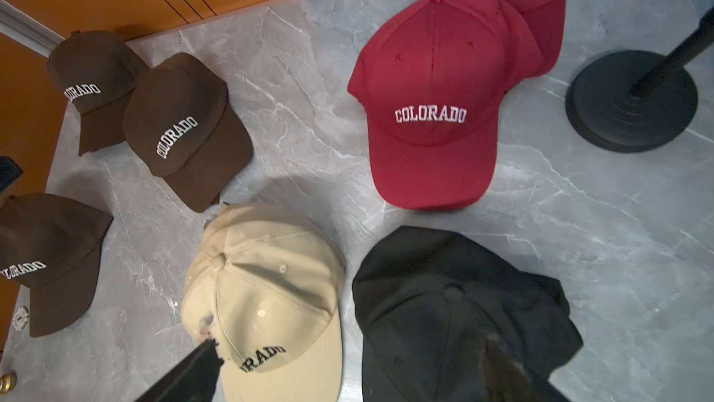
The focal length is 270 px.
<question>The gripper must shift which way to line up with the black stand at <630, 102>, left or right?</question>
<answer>right</answer>
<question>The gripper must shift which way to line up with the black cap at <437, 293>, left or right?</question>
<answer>right</answer>
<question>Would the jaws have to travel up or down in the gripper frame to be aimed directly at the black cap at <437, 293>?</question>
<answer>down</answer>
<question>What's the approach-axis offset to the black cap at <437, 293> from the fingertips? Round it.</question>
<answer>approx. 11 centimeters</answer>
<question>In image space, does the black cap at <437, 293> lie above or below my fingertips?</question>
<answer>above</answer>
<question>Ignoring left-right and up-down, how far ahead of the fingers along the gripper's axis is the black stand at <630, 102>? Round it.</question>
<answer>approx. 25 centimeters</answer>
